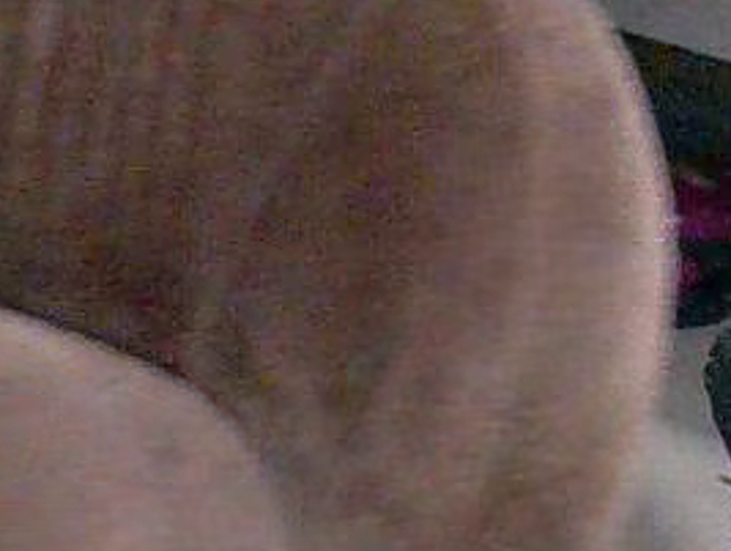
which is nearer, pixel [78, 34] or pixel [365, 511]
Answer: Pixel [365, 511]
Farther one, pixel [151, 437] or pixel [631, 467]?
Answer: Pixel [151, 437]
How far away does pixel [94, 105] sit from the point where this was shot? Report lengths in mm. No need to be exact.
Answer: 718 mm
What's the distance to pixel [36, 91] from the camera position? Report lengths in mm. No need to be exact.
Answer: 723 mm
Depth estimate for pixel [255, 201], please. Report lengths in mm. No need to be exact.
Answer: 693 mm
